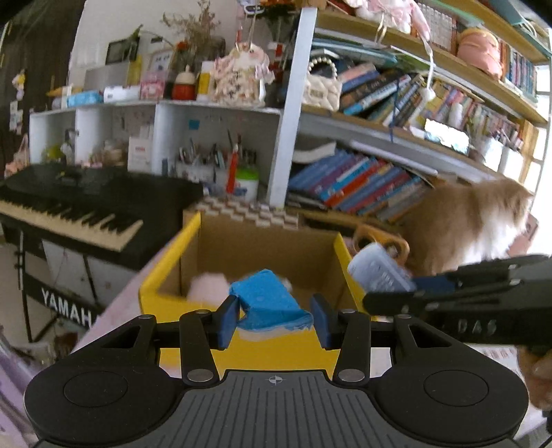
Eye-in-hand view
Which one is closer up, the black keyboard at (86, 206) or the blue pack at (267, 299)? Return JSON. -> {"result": "blue pack"}
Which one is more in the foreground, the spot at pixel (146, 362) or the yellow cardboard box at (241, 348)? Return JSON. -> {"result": "spot at pixel (146, 362)"}
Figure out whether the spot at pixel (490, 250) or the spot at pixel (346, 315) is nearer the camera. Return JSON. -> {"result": "spot at pixel (346, 315)"}
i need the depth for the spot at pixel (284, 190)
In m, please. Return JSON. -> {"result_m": 0.68}
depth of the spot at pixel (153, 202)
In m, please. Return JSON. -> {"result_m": 0.60}
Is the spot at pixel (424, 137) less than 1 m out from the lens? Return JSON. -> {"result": true}
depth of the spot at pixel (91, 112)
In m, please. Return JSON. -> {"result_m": 0.73}
